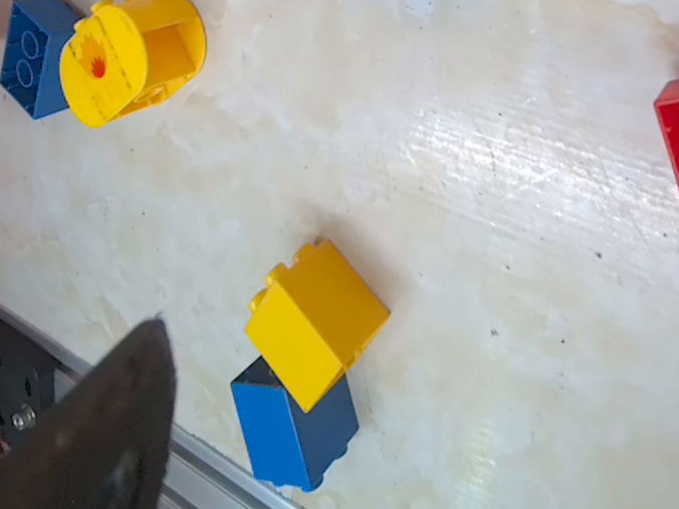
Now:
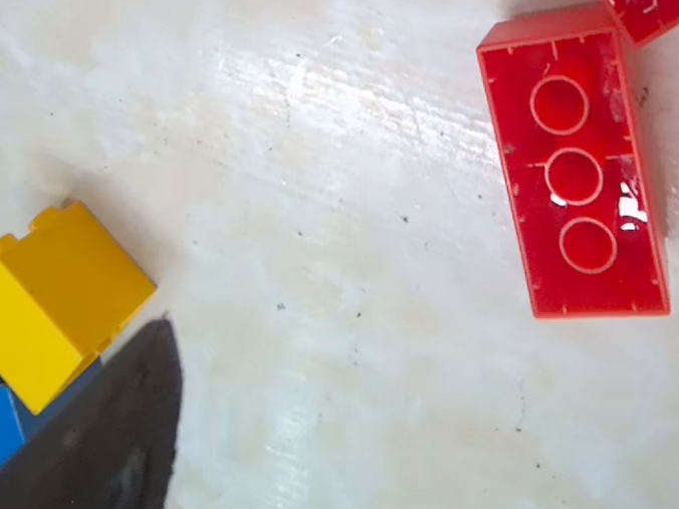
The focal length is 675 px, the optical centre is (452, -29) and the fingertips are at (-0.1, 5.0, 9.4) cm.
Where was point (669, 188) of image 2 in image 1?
out of view
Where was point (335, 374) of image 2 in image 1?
[544, 396]
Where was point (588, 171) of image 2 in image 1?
out of view
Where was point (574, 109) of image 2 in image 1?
out of view
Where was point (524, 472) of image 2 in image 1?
out of view
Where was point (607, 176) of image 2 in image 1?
out of view
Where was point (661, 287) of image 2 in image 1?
out of view
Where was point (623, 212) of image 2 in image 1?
out of view
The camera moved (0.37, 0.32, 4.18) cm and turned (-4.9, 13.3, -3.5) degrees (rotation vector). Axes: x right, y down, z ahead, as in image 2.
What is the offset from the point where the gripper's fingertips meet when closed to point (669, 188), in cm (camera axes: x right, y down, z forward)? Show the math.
In image 1: out of view, so can't triangulate
Estimated depth ≈ 17.0 cm
Right of the camera ≈ 5.5 cm
Down from the camera ≈ 5.1 cm
Offset = (right, down, depth) − fingertips = (5.5, 5.1, 17.0) − (-0.1, 5.0, 9.4) = (5.6, 0.1, 7.6) cm
Would the fingertips close on that exact spot? no
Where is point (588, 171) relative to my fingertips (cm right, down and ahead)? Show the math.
In image 1: out of view, so can't triangulate
Estimated depth ≈ 15.2 cm
Right of the camera ≈ 3.1 cm
Down from the camera ≈ 4.2 cm
Offset = (right, down, depth) − fingertips = (3.1, 4.2, 15.2) − (-0.1, 5.0, 9.4) = (3.2, -0.8, 5.8) cm
Would the fingertips close on that exact spot? no
